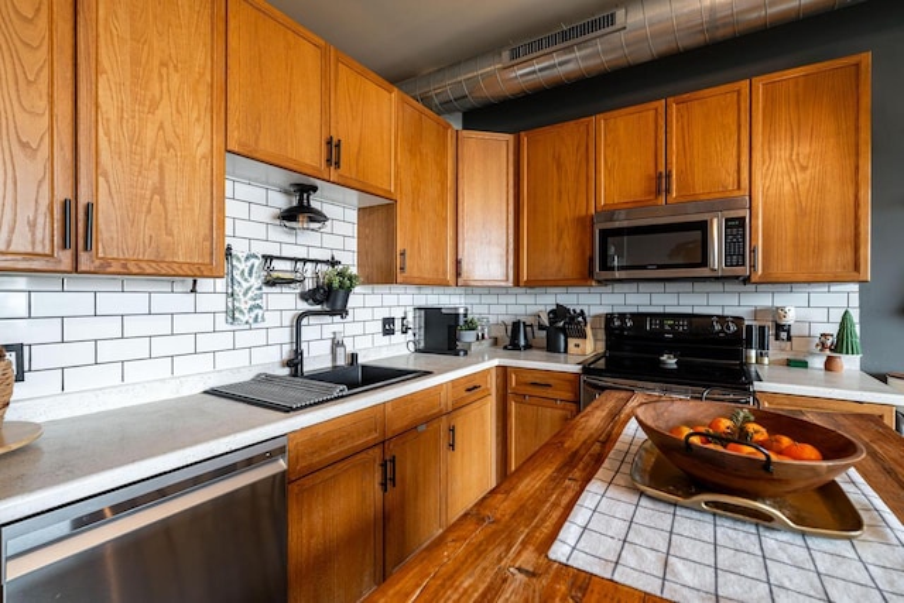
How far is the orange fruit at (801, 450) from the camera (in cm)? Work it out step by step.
Edge pixels: (781, 453), (822, 455)
Actual size ≈ 6.7 cm
Size in pixels = √((822 − 781)² + (455 − 453)²) = 41 px
Focal length ≈ 430 px
Depth = focal length × actual size ÷ size in pixels = 430 × 6.7 ÷ 41 = 70.3 cm
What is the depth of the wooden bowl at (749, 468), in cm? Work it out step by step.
Edge pixels: (633, 417), (865, 455)
Actual size ≈ 37.5 cm
Size in pixels = √((865 − 633)² + (455 − 417)²) = 235 px
Depth = focal length × actual size ÷ size in pixels = 430 × 37.5 ÷ 235 = 68.6 cm
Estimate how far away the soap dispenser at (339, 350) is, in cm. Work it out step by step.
Edge pixels: (339, 331), (339, 365)
Actual size ≈ 18.6 cm
Size in pixels = 365 − 331 = 34 px
Depth = focal length × actual size ÷ size in pixels = 430 × 18.6 ÷ 34 = 235.2 cm
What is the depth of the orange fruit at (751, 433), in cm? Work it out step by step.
Edge pixels: (738, 434), (768, 434)
Actual size ≈ 5.4 cm
Size in pixels = 768 − 738 = 30 px
Depth = focal length × actual size ÷ size in pixels = 430 × 5.4 ÷ 30 = 77.4 cm
